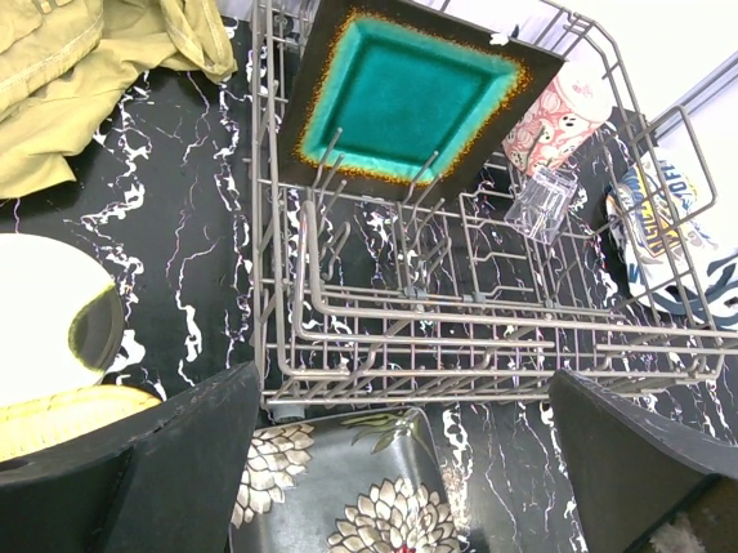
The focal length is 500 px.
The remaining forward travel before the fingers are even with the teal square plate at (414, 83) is 34.6 centimetres.
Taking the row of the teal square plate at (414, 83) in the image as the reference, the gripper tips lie below it.
